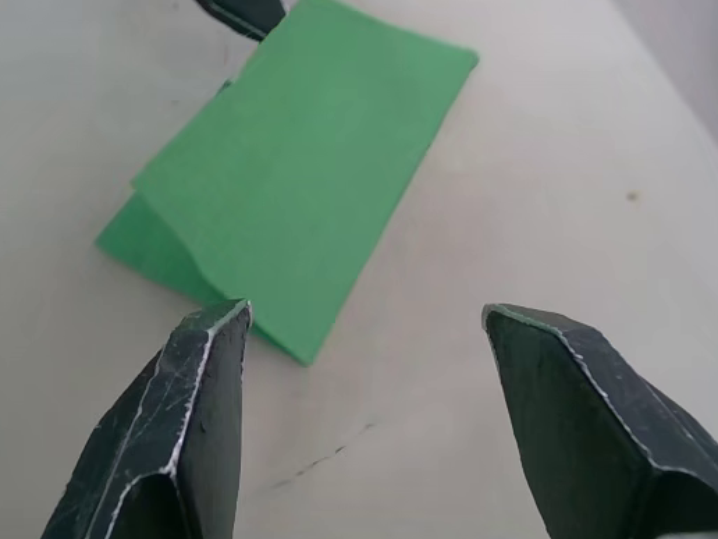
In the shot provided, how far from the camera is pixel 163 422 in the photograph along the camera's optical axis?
6.2 centimetres

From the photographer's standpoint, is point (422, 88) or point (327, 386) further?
point (422, 88)

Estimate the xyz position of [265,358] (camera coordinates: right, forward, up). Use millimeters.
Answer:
(-25, 147, -24)

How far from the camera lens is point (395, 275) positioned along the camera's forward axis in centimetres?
17.0

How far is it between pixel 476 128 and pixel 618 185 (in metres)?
0.061

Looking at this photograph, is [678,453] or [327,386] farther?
[327,386]

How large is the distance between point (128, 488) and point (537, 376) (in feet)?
0.188

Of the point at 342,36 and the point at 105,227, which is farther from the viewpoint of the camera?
the point at 342,36

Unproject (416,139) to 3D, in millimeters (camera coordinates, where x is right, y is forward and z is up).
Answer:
(21, 195, 46)

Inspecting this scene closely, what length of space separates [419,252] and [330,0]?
10.5 centimetres

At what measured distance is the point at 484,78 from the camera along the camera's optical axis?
0.220m

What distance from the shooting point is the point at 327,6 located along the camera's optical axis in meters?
0.201

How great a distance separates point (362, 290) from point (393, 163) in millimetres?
49

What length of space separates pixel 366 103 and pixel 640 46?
0.156m

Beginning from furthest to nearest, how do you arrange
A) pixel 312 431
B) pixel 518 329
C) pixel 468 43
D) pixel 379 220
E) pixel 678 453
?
pixel 468 43 > pixel 379 220 > pixel 312 431 > pixel 518 329 > pixel 678 453

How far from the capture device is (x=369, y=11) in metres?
0.214

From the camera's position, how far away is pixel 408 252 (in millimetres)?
175

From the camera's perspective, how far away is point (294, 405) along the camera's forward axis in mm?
143

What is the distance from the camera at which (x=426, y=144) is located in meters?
0.196

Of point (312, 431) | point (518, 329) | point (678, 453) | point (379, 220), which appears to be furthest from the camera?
point (379, 220)

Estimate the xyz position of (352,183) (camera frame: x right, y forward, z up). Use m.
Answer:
(-0.002, 0.178, 0.028)

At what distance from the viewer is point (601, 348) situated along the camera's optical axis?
7.3cm
